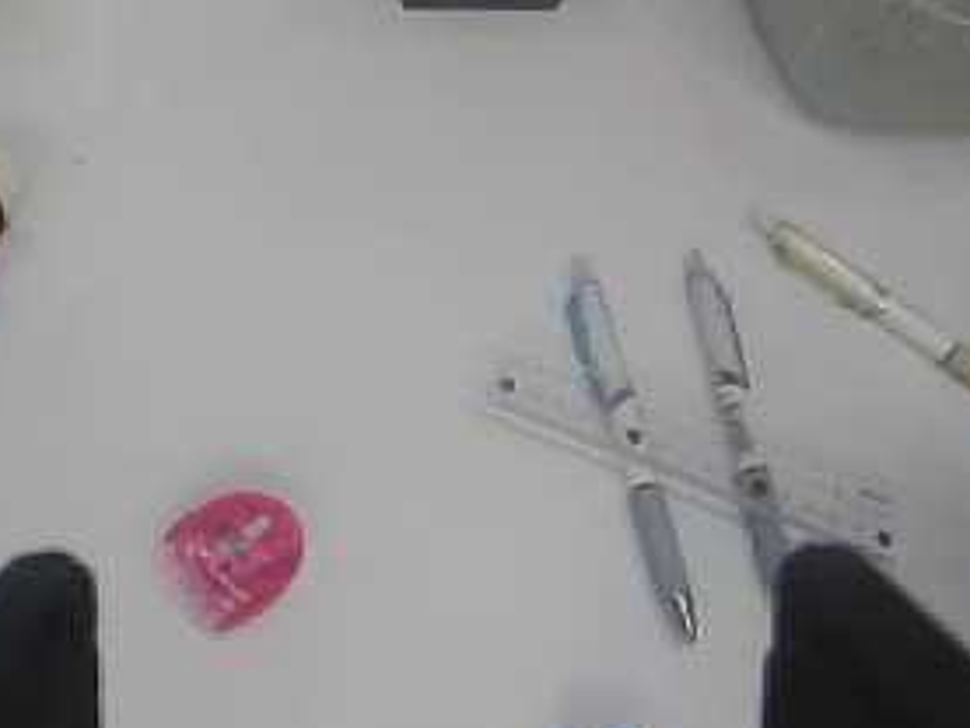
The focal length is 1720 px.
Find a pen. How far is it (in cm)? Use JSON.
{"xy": [586, 302], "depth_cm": 64.3}
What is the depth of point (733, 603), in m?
0.60
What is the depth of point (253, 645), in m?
0.54
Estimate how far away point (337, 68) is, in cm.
67.1
